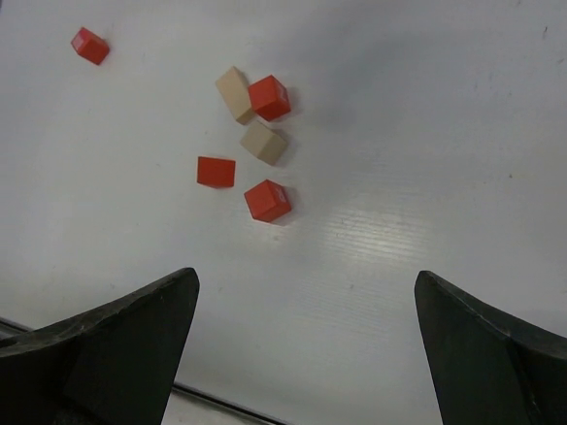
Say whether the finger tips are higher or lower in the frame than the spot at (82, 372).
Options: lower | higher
higher
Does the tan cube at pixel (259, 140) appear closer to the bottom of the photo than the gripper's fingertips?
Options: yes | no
no
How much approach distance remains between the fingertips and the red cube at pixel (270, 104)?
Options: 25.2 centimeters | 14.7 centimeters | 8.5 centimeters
25.2 centimeters
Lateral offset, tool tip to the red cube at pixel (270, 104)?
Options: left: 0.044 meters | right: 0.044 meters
left: 0.044 meters
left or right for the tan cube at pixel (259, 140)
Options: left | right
left
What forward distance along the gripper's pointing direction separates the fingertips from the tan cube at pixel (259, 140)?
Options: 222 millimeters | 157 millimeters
222 millimeters
